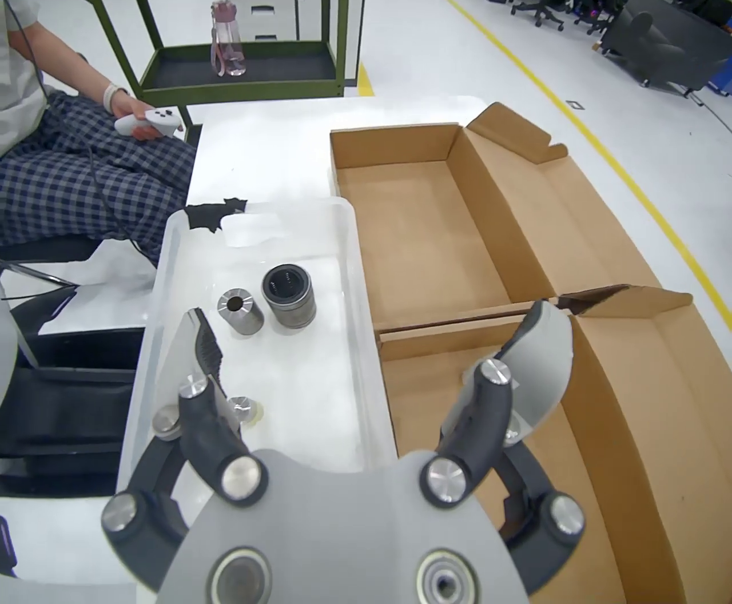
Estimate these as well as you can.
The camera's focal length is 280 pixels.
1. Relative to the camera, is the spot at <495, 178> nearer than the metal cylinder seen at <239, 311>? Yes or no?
No
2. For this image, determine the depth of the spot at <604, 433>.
25.2 centimetres
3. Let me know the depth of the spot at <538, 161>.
49.8 centimetres
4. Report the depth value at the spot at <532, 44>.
236.0 centimetres
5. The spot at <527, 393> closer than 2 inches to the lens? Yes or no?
No
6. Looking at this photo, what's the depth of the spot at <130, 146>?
55.3 centimetres
